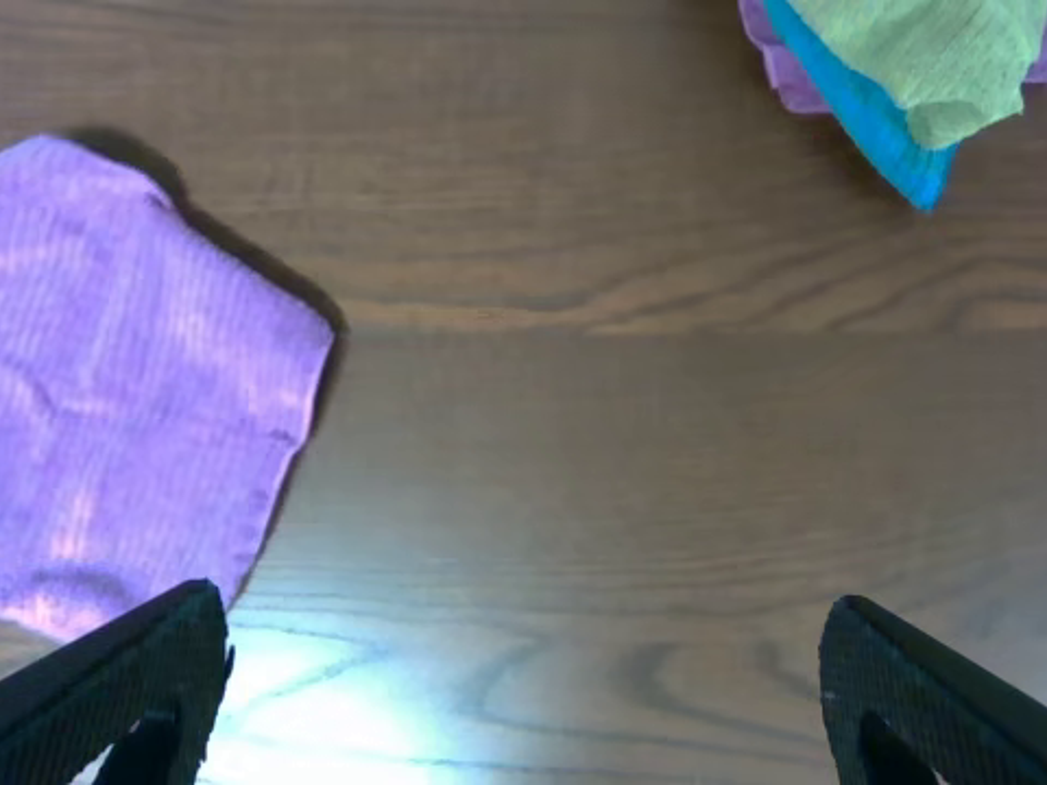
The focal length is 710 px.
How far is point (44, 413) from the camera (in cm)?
41.8
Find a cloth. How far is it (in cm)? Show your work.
Pixel: (75, 363)
Edges: (2, 618), (126, 169)
Span in pixels = √((126 - 2)² + (618 - 169)²) = 466 px
Actual span ≈ 27.2 cm
Distance = focal length · actual span / span in pixels = 710 · 27.2 / 466 = 41.4 cm
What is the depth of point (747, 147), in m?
0.432
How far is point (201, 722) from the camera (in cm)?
9.0
